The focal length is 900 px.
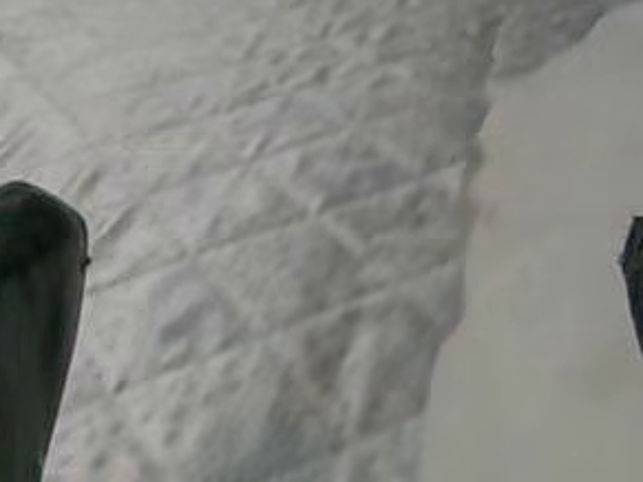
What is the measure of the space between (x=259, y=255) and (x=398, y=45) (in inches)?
14.15

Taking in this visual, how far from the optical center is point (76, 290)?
0.328 ft

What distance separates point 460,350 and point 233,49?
1.910ft

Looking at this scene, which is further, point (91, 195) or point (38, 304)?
point (91, 195)

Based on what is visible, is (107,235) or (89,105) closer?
(107,235)

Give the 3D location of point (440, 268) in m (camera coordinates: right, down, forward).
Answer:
(0.078, 0.018, 0.599)

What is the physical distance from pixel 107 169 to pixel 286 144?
5.87 inches

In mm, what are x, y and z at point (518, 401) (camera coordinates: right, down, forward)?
(74, 60, 346)

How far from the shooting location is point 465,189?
0.675 meters

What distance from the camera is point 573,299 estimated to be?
36.6cm

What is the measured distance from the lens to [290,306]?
575 millimetres

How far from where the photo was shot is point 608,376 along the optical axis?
0.323 metres

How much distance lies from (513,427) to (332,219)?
1.085 feet

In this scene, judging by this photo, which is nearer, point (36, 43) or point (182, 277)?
point (182, 277)

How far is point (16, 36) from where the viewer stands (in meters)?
0.999

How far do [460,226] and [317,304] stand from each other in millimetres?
127

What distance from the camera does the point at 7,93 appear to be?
2.853 ft

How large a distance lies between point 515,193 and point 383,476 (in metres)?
0.160

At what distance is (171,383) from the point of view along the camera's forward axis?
1.725 ft

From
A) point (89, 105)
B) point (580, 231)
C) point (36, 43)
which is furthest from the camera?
point (36, 43)

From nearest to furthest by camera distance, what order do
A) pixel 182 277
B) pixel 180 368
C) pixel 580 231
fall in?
pixel 580 231, pixel 180 368, pixel 182 277

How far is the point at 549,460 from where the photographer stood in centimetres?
31.4

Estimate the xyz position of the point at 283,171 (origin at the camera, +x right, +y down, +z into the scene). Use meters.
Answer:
(-0.030, -0.055, 0.711)
